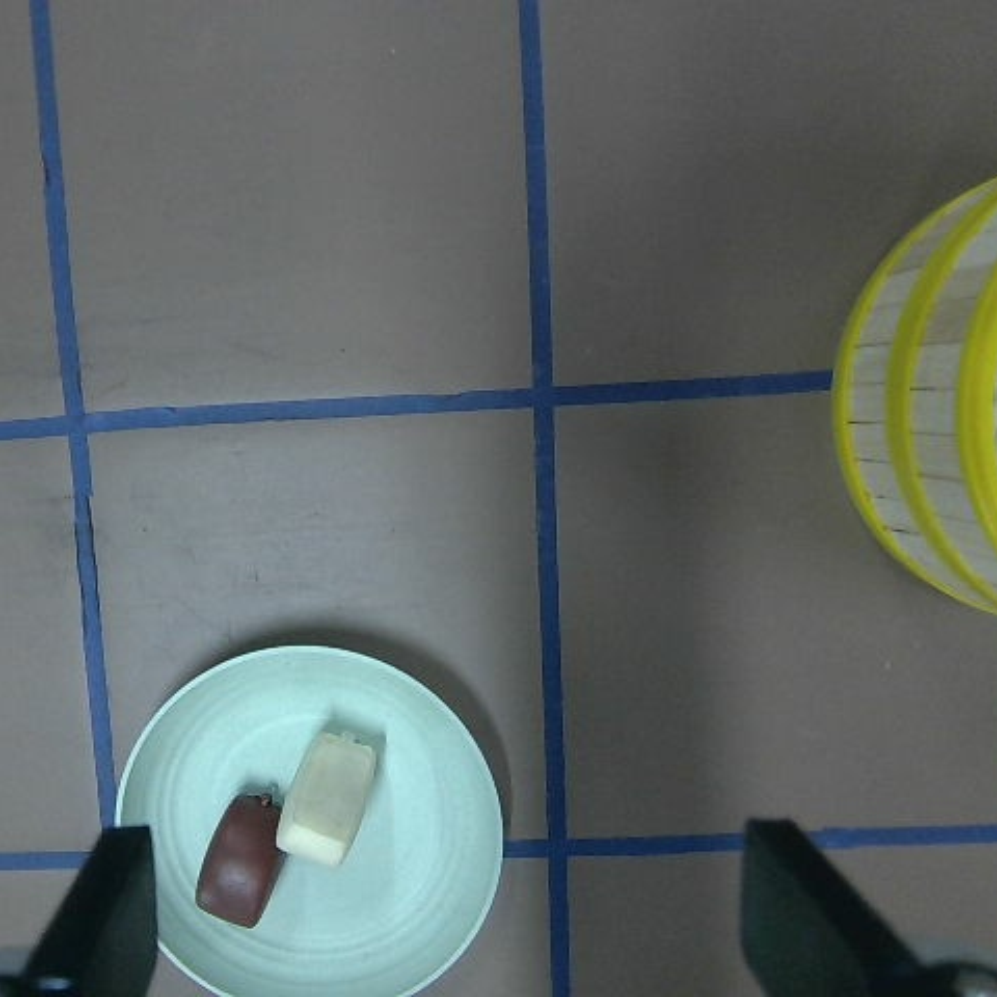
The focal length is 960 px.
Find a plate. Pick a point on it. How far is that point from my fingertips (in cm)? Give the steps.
Where the fingertips would meet: pixel (441, 847), depth ≈ 16.0 cm
Plate: pixel (372, 925), depth ≈ 51.8 cm
Forward = object depth - fingertip depth = 51.8 - 16.0 = 35.8 cm
Right of the fingertips ≈ -0.9 cm
Down from the fingertips ≈ 17.0 cm
Total distance = √(forward² + right² + down²) = √(35.8² + (-0.9)² + 17.0²) = 39.6 cm
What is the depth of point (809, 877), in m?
0.127
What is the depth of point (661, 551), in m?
0.492
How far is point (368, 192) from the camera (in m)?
0.481
